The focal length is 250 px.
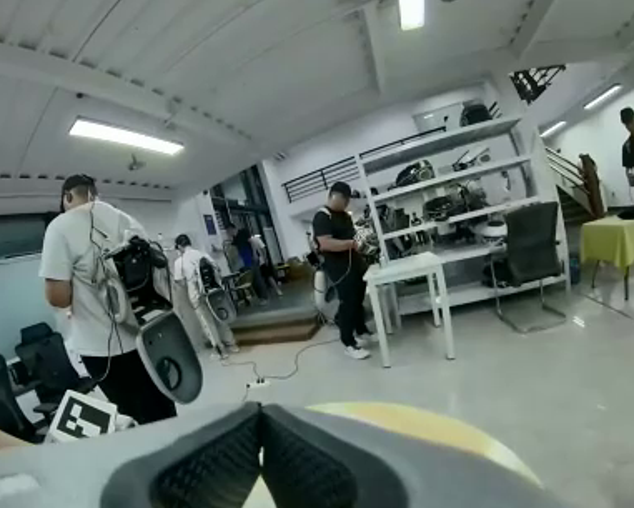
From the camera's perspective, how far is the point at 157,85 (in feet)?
5.912

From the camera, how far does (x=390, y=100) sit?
10.777 feet

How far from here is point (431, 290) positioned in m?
2.560

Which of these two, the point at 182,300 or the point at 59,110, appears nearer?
the point at 59,110

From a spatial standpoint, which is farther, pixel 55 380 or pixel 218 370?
pixel 218 370

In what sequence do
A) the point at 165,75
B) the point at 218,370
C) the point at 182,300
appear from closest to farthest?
the point at 165,75, the point at 218,370, the point at 182,300

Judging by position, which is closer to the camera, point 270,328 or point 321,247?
point 321,247

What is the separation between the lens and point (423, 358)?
1987 millimetres

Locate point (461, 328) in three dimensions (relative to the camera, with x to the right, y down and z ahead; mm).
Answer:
(1439, 693, 2335)

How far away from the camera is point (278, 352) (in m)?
2.896

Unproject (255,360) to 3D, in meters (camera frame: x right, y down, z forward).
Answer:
(-0.702, 1.279, 2.771)

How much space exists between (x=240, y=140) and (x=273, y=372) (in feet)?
9.858

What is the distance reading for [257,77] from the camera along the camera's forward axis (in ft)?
7.620

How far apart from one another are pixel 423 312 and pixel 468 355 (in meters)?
1.210

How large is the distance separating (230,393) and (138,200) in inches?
133.45

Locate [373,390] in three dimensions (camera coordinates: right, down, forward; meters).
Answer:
(0.449, 0.981, 1.715)

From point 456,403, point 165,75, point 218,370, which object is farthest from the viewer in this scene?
point 218,370

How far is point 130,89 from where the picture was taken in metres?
1.585

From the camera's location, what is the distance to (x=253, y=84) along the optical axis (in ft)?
7.901

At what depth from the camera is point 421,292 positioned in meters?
3.318

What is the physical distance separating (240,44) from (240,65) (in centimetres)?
27.4

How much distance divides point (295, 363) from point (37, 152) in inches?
143.87

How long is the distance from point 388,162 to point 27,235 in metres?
4.707
